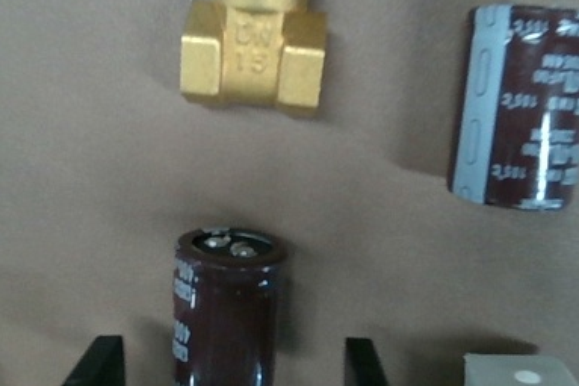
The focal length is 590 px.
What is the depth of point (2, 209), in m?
0.17
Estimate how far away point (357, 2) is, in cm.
15.6
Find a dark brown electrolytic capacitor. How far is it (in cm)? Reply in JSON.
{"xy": [222, 351], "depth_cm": 14.2}
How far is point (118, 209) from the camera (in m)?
0.17
